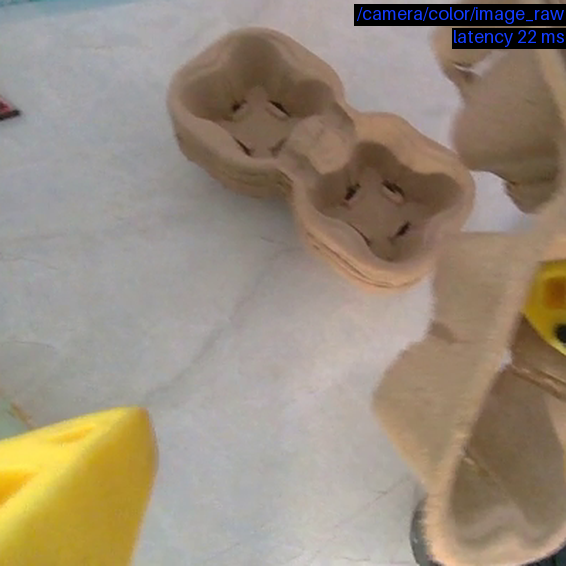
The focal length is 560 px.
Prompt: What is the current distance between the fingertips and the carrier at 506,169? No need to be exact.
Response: Distance from the fingertips to the carrier at 506,169: 110 mm.

